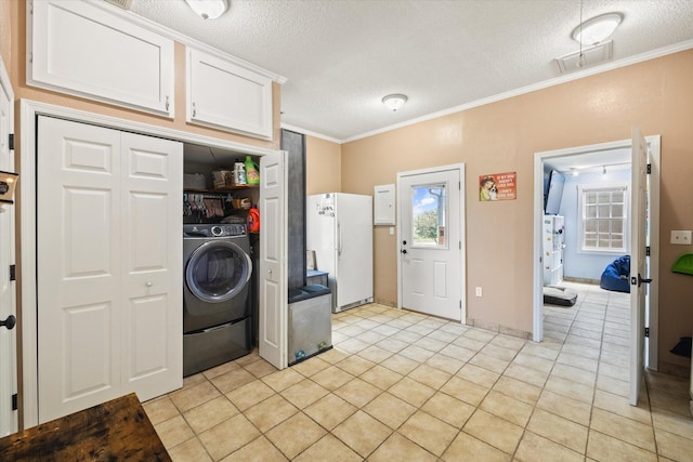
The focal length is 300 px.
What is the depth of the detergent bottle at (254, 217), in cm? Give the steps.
Edge pixels: (253, 205), (253, 232)
True span: about 27.1 cm
Span in pixels = 232 - 205 = 27 px
Distance from the camera = focal length * true span / span in pixels = 300 * 27.1 / 27 = 301.1 cm
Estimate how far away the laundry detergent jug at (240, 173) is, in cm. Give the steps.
Edge pixels: (237, 160), (240, 185)
True span: about 24.1 cm
Span in pixels = sqrt((240 - 237)^2 + (185 - 160)^2) = 25 px
Distance from the camera = focal length * true span / span in pixels = 300 * 24.1 / 25 = 289.2 cm
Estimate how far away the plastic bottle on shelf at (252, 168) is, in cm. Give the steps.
Edge pixels: (249, 155), (253, 185)
True span: about 28.6 cm
Span in pixels = sqrt((253 - 249)^2 + (185 - 155)^2) = 30 px
Distance from the camera = focal length * true span / span in pixels = 300 * 28.6 / 30 = 286.0 cm
